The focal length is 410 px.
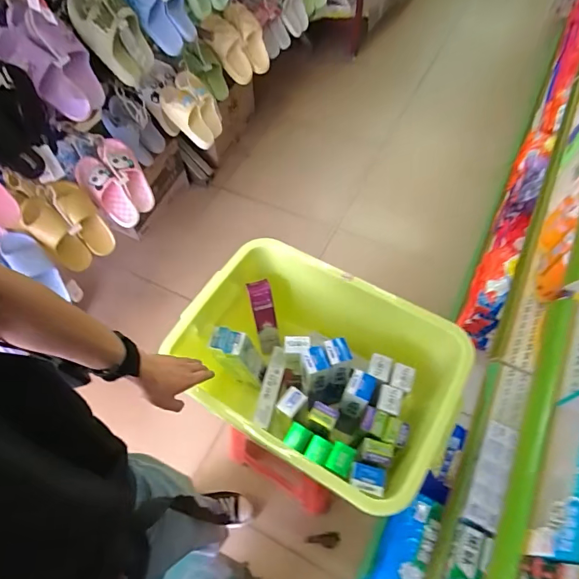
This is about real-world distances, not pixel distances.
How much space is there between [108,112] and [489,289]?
1304mm

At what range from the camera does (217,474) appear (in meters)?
1.271

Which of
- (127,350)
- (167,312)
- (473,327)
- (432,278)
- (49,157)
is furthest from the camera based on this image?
(432,278)

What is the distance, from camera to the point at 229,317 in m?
0.965

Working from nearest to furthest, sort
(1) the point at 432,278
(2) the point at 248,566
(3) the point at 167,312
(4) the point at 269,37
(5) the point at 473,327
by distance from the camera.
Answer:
(2) the point at 248,566 → (5) the point at 473,327 → (3) the point at 167,312 → (4) the point at 269,37 → (1) the point at 432,278

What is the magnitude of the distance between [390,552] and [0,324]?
0.974 metres

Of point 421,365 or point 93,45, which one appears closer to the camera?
point 421,365

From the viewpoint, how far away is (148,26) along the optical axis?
1.251 m

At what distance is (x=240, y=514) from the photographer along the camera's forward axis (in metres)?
1.199

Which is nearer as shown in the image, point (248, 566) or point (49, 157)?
point (49, 157)

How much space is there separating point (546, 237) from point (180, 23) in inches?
47.95

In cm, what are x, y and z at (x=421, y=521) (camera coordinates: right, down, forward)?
(31.0, 55.3, 96.5)

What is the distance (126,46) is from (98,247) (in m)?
0.566

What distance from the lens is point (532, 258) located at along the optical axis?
1112mm

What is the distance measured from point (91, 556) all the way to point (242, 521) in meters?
1.007

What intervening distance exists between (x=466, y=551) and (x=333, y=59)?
2.630 metres

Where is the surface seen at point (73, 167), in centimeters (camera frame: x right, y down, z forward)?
(-66.4, -36.9, 124.4)

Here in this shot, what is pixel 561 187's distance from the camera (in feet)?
3.693

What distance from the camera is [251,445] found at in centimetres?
121.8

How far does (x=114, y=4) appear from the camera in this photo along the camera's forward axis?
1115 millimetres

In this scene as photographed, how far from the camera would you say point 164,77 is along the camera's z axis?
151.1cm

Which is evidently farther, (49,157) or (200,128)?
(200,128)

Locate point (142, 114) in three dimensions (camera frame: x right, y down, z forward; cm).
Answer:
(-52.3, -61.4, 146.7)
